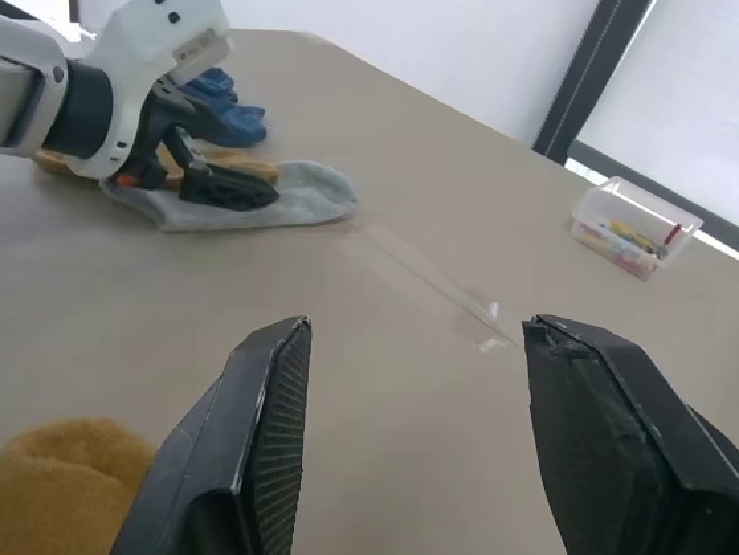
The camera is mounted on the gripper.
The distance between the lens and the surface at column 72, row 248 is 0.30 meters.
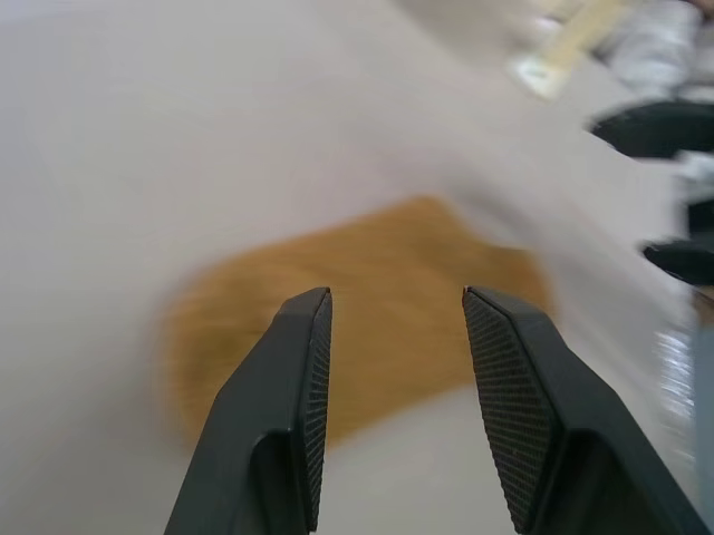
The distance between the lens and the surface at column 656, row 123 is 0.21 meters.
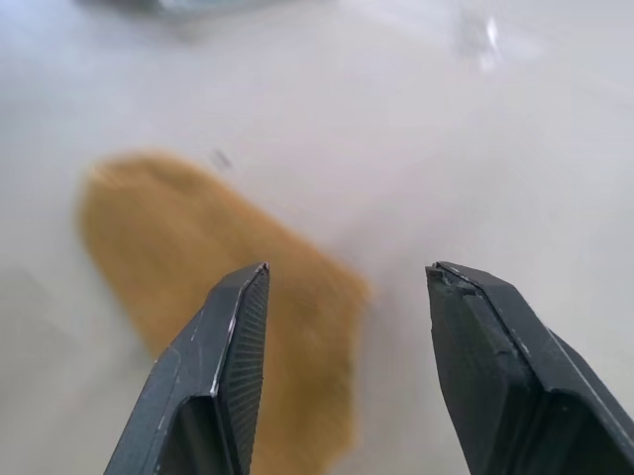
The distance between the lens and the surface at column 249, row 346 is 0.08 meters.
